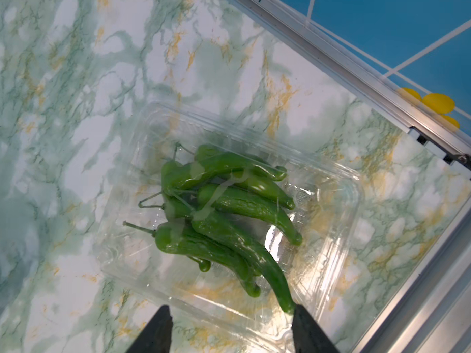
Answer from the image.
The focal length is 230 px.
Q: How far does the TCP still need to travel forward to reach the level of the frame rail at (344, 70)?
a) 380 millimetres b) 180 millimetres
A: b) 180 millimetres
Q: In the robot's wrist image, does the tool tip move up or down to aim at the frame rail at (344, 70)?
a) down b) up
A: b) up
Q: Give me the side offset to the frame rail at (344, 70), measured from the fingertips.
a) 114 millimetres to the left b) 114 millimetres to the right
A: b) 114 millimetres to the right
